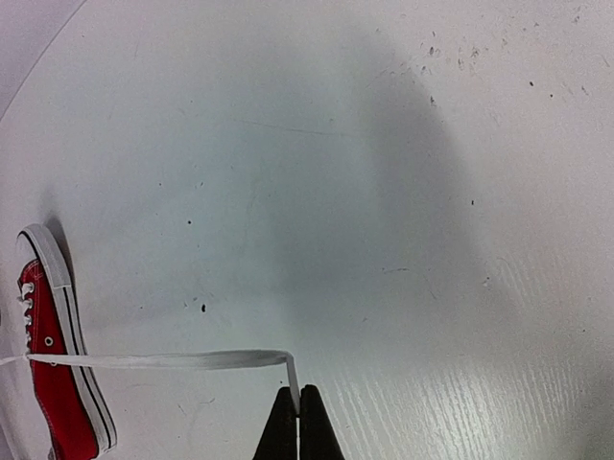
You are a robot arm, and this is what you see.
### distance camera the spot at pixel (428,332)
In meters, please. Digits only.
0.157

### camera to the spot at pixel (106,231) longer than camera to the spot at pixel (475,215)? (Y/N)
Y

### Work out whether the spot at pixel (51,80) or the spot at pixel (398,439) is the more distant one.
spot at pixel (51,80)

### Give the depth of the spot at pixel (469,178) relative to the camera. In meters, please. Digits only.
0.153

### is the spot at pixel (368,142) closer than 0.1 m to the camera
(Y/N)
N

